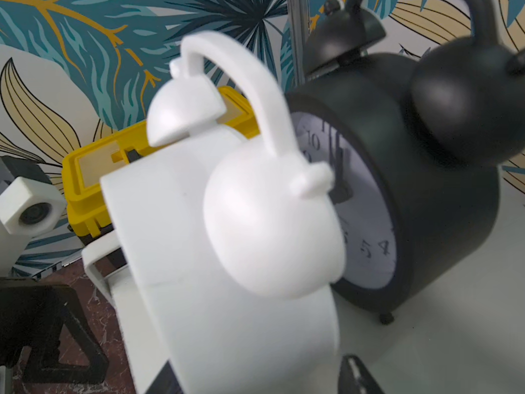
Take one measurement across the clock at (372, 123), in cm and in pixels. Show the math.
Physical span ≈ 7.1 cm
Edges: (294, 88), (499, 181)
Span in the image = √((499 − 294)² + (181 − 88)²) = 225 px
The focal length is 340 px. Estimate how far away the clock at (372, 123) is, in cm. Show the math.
Depth = focal length × physical span ÷ span in the image = 340 × 7.1 ÷ 225 = 10.7 cm
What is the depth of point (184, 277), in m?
0.072
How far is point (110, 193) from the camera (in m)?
0.081
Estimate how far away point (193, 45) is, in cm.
8.9
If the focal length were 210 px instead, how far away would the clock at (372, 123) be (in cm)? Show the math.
Depth = focal length × physical span ÷ span in the image = 210 × 7.1 ÷ 225 = 6.6 cm
